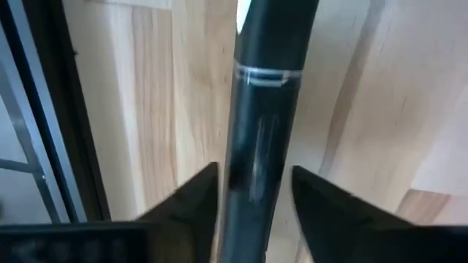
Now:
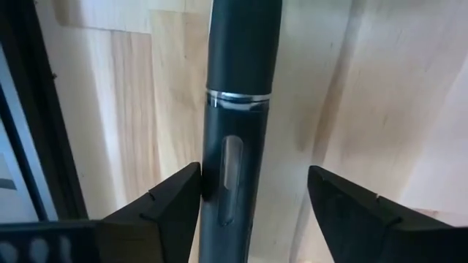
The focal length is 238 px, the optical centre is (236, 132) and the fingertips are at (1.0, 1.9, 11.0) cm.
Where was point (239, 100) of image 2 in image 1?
[272, 76]
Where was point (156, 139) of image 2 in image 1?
[173, 116]
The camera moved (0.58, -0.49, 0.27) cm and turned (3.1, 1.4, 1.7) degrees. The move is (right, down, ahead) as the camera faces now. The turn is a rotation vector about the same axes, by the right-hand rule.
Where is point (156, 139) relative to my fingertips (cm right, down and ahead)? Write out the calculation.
Same point in image 1: (173, 116)
Lens distortion: small
Corrected for the turn = (173, 116) rotated by (-3.1, -1.4, -1.7) degrees = (167, 131)
Disparity in x = 167 - 156 = 11 px
Pixels from centre = 167 - 236 = -69 px
Depth = (focal length * move right - pixels from centre * move ahead) / disparity = (238 * 0.58 - (-69) * 0.27) / 11 = (138.04 - (-18.63)) / 11 = 156.67 / 11 = 14.2 cm
Right of the camera = (x - centre x) * depth / focal length = (156 - 236) * 14.2 / 238 = -4.8 cm
Down from the camera = (y - centre y) * depth / focal length = (139 - 132) * 14.2 / 238 = 0.4 cm
Offset = (right, down, depth) - fingertips = (-4.8, 0.4, 14.2) - (1.0, 1.9, 11.0) = (-5.8, -1.5, 3.2) cm
Between the fingers? no
